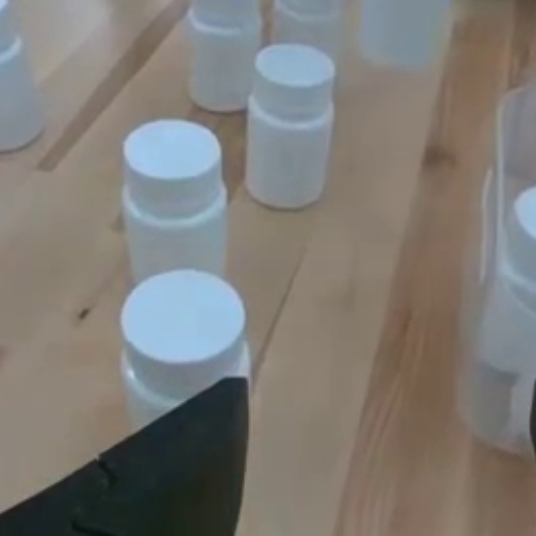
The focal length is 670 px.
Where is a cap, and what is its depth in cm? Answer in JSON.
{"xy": [183, 313], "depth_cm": 19.4}
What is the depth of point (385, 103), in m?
0.410
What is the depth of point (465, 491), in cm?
24.4
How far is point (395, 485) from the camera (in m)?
0.243
